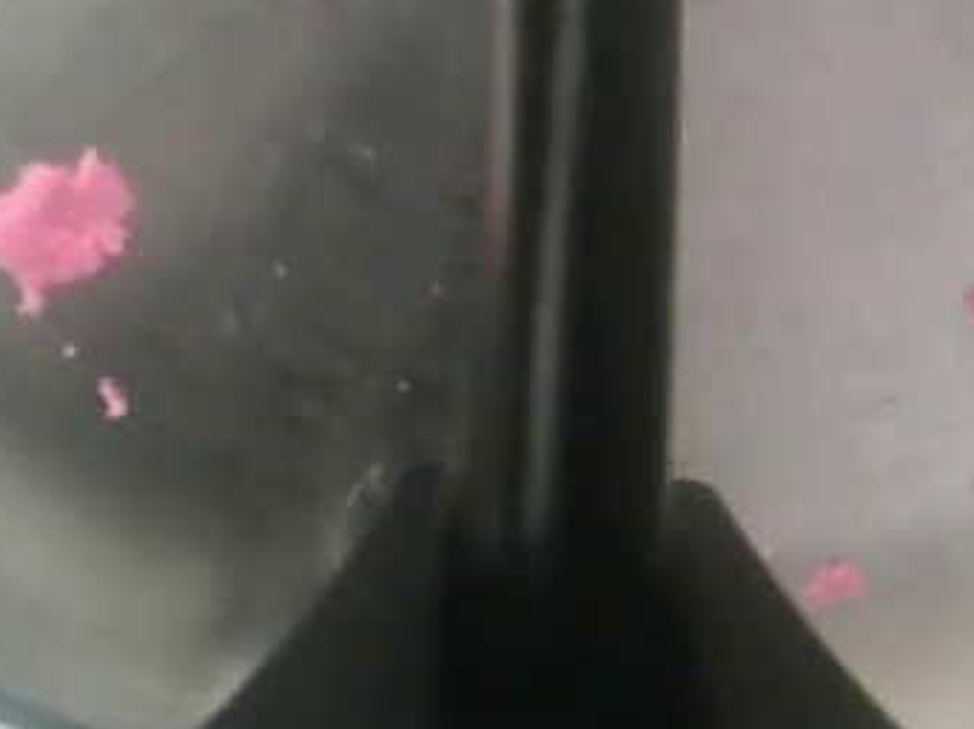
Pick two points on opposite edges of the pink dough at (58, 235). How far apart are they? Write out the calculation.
True span ≈ 1.1 cm
Edges: (17, 177), (86, 274)
Span in the image = sqrt((86 - 17)^2 + (274 - 177)^2) = 119 px
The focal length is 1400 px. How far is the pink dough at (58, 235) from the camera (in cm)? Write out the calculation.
Distance from the camera = focal length * true span / span in the image = 1400 * 1.1 / 119 = 12.9 cm
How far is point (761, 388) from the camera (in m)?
0.142
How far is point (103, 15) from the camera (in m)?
0.128
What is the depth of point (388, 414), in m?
0.138
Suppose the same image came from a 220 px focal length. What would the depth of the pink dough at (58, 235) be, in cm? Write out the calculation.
Distance from the camera = focal length * true span / span in the image = 220 * 1.1 / 119 = 2.0 cm
